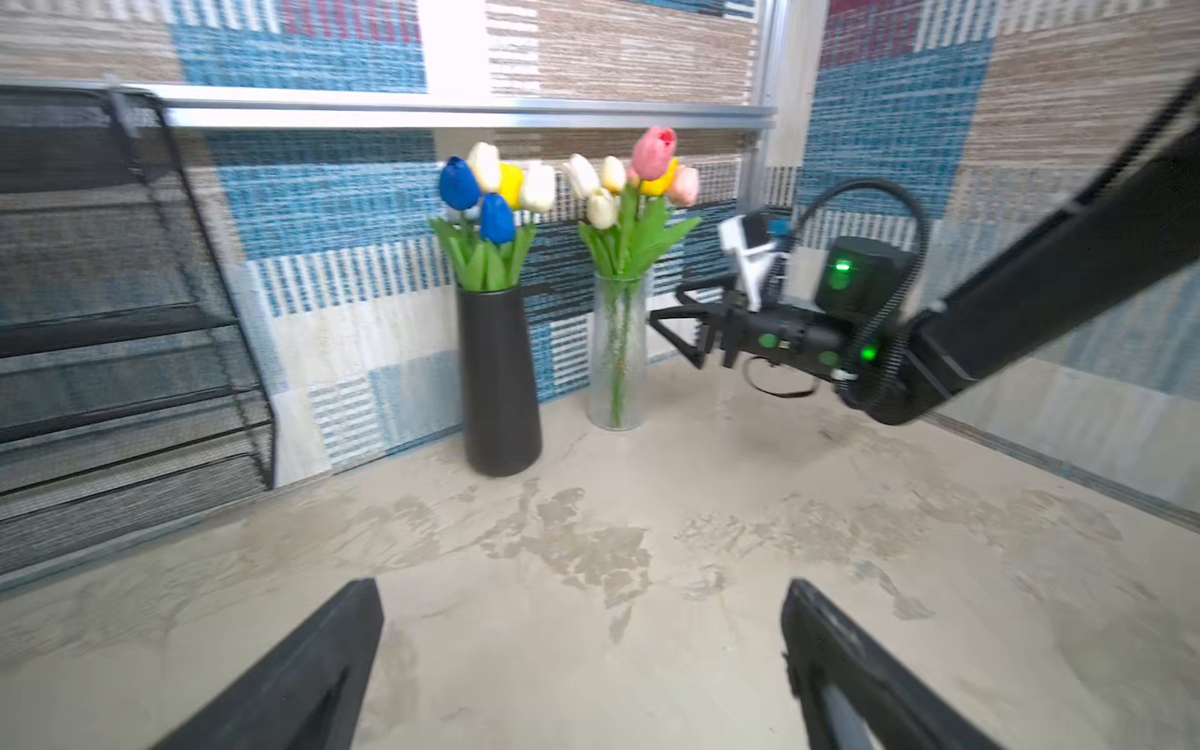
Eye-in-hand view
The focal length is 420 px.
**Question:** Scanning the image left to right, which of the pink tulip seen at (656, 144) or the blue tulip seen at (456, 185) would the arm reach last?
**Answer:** the pink tulip

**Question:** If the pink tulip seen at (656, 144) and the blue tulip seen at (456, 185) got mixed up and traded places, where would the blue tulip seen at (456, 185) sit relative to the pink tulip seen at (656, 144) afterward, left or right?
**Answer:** right

